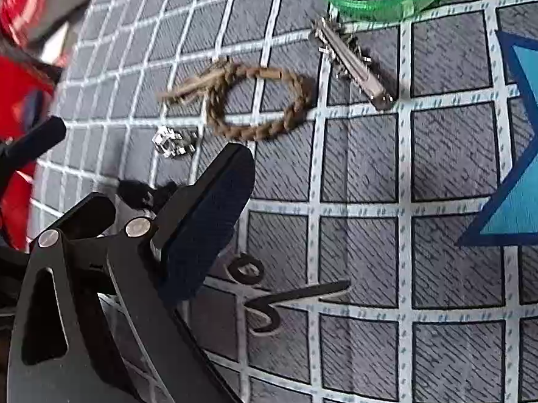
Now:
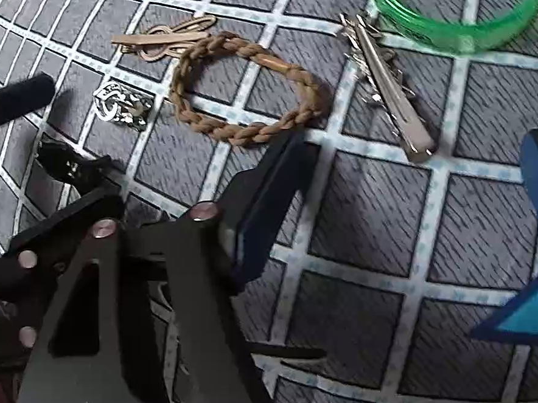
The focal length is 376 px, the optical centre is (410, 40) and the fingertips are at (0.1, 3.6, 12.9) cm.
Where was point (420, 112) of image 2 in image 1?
[380, 72]
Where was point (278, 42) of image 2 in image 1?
[273, 58]
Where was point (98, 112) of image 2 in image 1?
[159, 154]
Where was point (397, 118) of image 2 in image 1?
[360, 83]
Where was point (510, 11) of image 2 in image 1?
out of view
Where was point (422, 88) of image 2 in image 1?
[379, 54]
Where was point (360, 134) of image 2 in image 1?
[341, 102]
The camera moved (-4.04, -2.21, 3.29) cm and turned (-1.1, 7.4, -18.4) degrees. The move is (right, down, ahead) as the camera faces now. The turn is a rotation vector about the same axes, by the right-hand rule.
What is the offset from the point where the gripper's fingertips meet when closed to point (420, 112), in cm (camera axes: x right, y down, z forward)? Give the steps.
In image 1: (380, 72)
Lens distortion: small
With the camera's turn undone = (380, 72) rotated by (1.1, -7.4, 18.4) degrees = (324, 46)
Shift in x = 324 - 420 = -96 px
Pixels from centre = 324 - 410 = -86 px
Depth = (focal length × move right - pixels from centre × move ahead) / shift = (376 × (-4.04) - (-86) × 3.29) / (-96) = (-1519.04 - (-282.94)) / (-96) = -1236.1 / (-96) = 12.9 cm
Right of the camera = (x - centre x) × depth / focal length = (420 - 410) × 12.9 / 376 = 0.3 cm
Down from the camera = (y - centre y) × depth / focal length = (112 - 40) × 12.9 / 376 = 2.5 cm
Offset = (right, down, depth) - fingertips = (0.3, 2.5, 12.9) - (0.1, 3.6, 12.9) = (0.2, -1.1, 0.0) cm
Between the fingers? maybe
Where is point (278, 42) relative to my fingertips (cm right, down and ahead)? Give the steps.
In image 1: (273, 58)
Lens distortion: small
With the camera's turn undone = (273, 58) rotated by (1.1, -7.4, 18.4) degrees = (218, -3)
Shift in x = 218 - 278 = -60 px
Pixels from centre = 218 - 410 = -192 px
Depth = (focal length × move right - pixels from centre × move ahead) / shift = (376 × (-4.04) - (-192) × 3.29) / (-60) = (-1519.04 - (-631.68)) / (-60) = -887.36 / (-60) = 14.8 cm
Right of the camera ≈ -5.4 cm
Down from the camera ≈ 0.1 cm
Offset = (right, down, depth) - fingertips = (-5.4, 0.1, 14.8) - (0.1, 3.6, 12.9) = (-5.5, -3.5, 1.9) cm
Between the fingers? no
